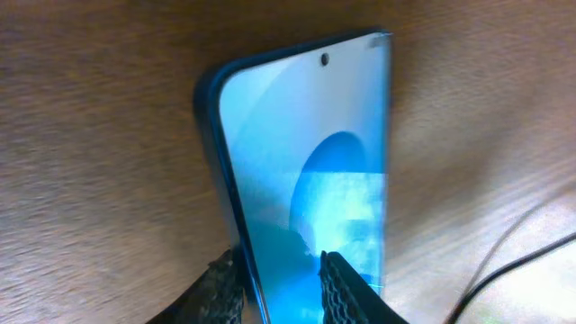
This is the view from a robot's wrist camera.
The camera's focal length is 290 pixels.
[request] what is distance of the surface at (528,107) to the camera
[A] 31.3 cm [B] 16.0 cm
[reply] [B]
[request] distance from camera to the surface at (482,47)?
[A] 6.4 cm [B] 13.0 cm
[reply] [B]
[request] Note to self: check how much farther the surface at (447,284) is from the camera than the surface at (50,130).
[A] 12.2 cm [B] 17.3 cm
[reply] [A]
[request] Could you work out the distance between the surface at (447,284) and the surface at (528,107)?
[A] 58.9 cm [B] 27.1 cm [C] 127.8 cm [D] 12.5 cm
[reply] [D]
[request] Checking: how far is the surface at (93,208) from the surface at (50,130)?
[A] 2.6 cm [B] 4.5 cm [C] 13.0 cm [D] 7.6 cm
[reply] [A]
